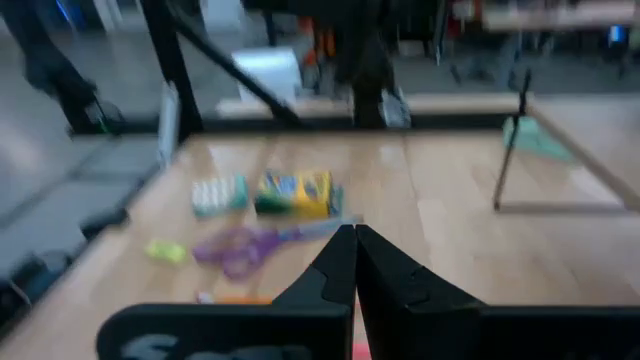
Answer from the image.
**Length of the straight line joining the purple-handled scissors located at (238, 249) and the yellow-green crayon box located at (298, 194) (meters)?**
0.103 m

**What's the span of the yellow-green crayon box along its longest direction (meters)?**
0.118 m

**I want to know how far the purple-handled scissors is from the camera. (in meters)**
0.385 m

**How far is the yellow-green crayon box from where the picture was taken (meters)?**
0.428 m

